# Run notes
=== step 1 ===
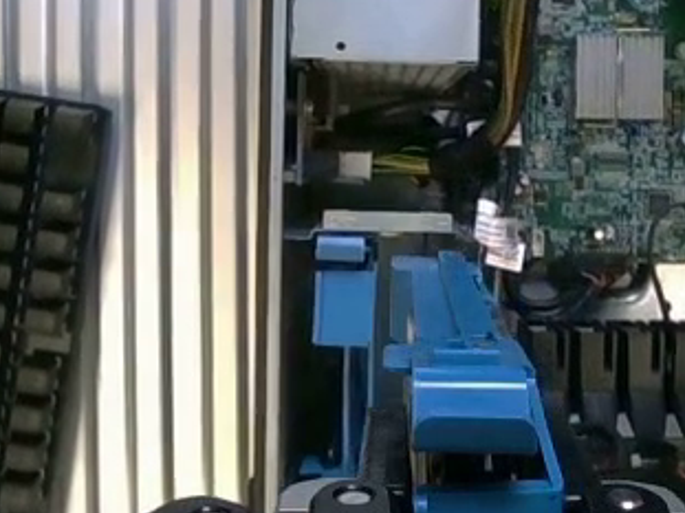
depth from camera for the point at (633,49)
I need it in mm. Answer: I'd say 415 mm.
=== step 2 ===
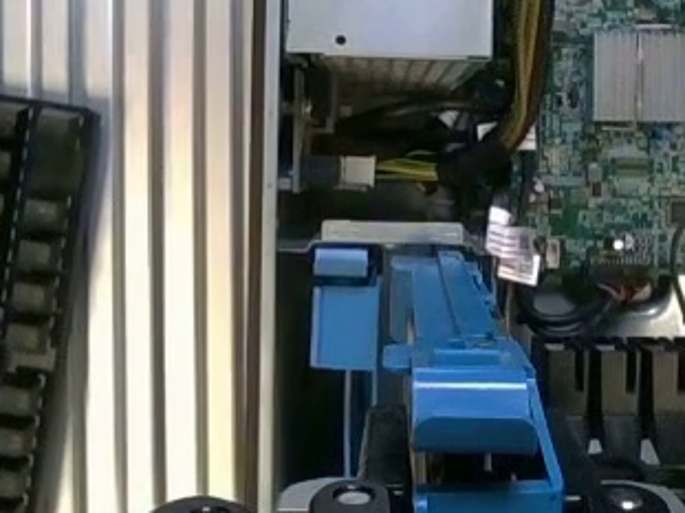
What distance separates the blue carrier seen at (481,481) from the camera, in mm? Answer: I'd say 119 mm.
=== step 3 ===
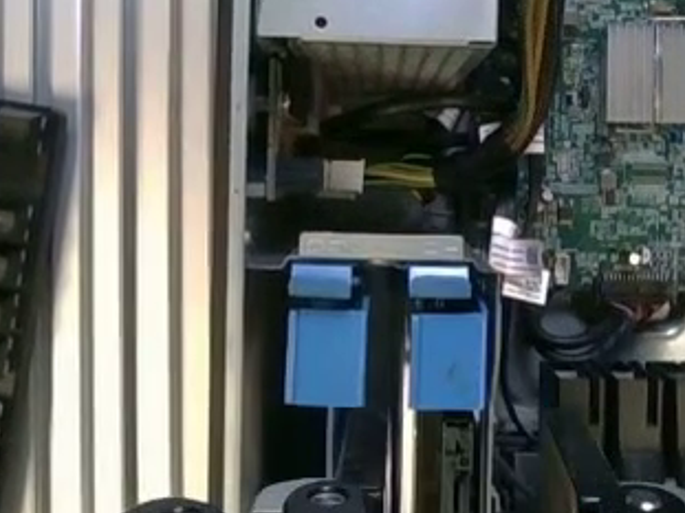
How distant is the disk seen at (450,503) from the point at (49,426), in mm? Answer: Somewhere around 231 mm.
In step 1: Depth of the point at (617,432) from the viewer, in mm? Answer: Somewhere near 363 mm.
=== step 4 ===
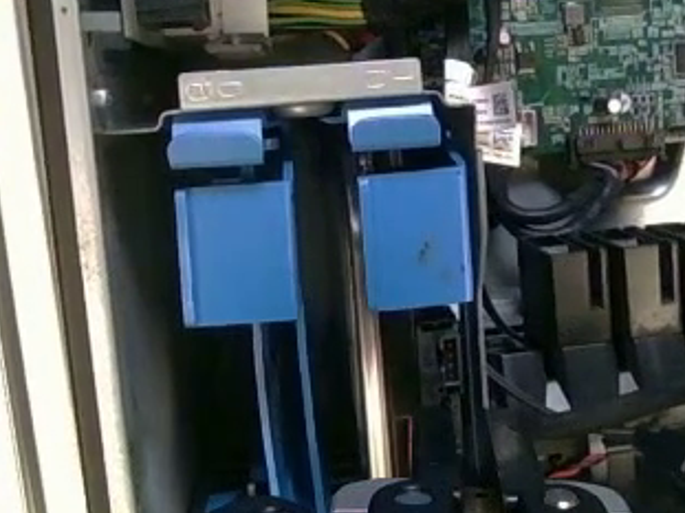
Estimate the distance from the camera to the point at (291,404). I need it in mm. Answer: It's roughly 208 mm from the lens.
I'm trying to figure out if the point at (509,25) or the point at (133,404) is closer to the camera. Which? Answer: I'd say the point at (133,404).
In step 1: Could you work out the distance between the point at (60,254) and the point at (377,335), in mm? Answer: Approximately 187 mm.
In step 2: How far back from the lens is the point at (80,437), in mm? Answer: Estimated at 455 mm.
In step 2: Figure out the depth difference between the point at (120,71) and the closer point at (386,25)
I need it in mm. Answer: My estimate is 174 mm.
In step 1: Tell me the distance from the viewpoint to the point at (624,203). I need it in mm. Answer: Maybe 433 mm.
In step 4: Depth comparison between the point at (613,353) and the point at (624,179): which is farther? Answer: I think the point at (624,179).
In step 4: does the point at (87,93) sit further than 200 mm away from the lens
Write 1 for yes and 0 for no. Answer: 0
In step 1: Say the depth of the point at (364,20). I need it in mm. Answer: Estimated at 282 mm.
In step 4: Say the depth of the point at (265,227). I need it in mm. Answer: Around 163 mm.
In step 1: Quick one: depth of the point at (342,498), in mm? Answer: About 112 mm from the camera.
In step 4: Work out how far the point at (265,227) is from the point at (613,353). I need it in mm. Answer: ~120 mm
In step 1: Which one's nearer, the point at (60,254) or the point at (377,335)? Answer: The point at (377,335), by the look of it.
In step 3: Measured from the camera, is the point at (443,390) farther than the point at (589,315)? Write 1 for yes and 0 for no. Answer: 0
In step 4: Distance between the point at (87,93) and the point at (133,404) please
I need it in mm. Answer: Approximately 61 mm.
